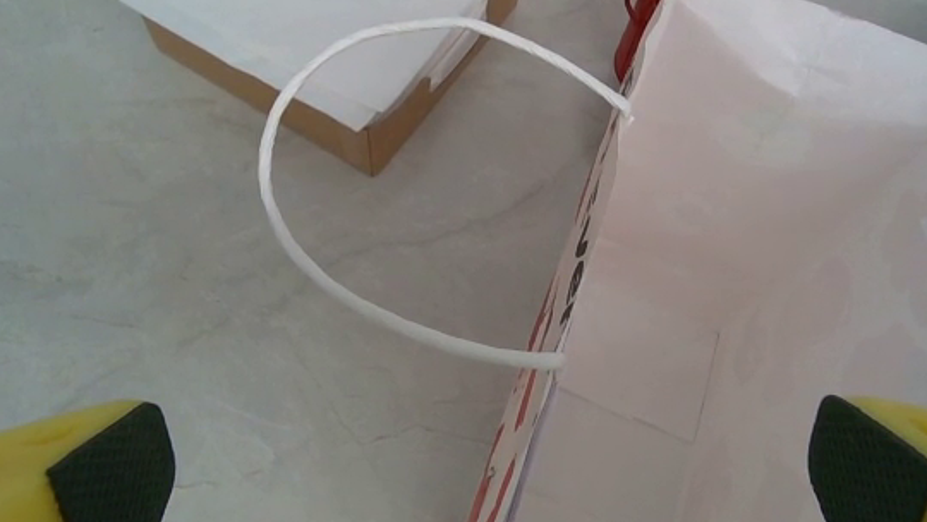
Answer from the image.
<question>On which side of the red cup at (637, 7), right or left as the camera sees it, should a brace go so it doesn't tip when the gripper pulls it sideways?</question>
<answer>left</answer>
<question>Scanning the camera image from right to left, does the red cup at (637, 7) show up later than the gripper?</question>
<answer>no</answer>
